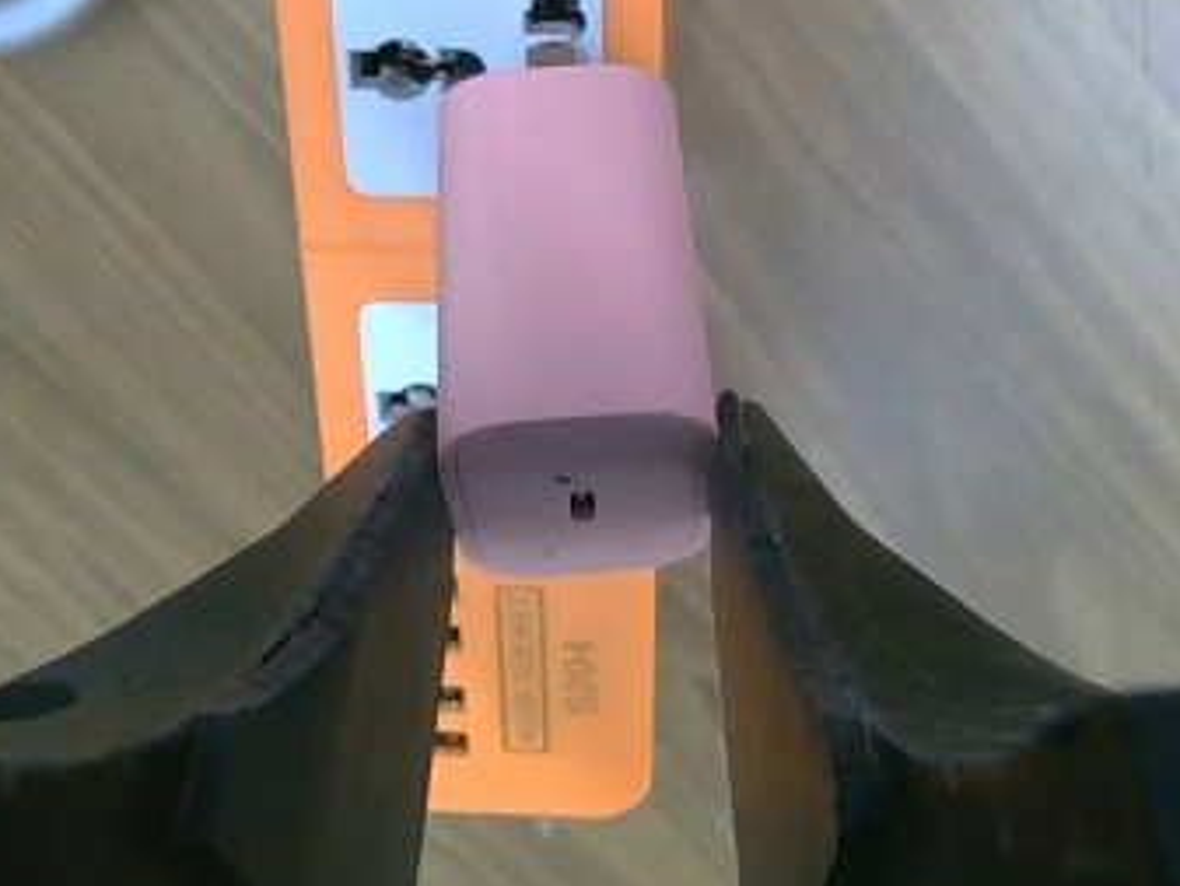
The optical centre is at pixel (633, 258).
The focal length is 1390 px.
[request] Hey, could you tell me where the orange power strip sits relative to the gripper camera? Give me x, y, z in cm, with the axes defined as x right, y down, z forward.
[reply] (-1.3, 6.1, 21.0)
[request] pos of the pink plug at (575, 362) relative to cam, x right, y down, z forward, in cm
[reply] (-0.6, 1.0, 13.5)
